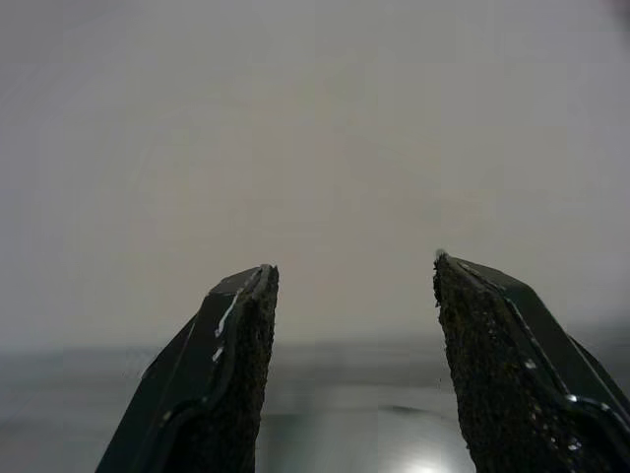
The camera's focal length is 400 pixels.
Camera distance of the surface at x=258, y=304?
It's 3.3 inches away.
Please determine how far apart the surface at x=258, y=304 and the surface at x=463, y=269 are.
About 1.8 inches.
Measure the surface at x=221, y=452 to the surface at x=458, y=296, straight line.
It comes to 2.2 inches.
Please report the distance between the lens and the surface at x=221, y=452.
It's 2.6 inches away.
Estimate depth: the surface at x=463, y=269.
Roughly 3.4 inches.
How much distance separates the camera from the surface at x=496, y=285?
The camera is 2.9 inches from the surface at x=496, y=285.
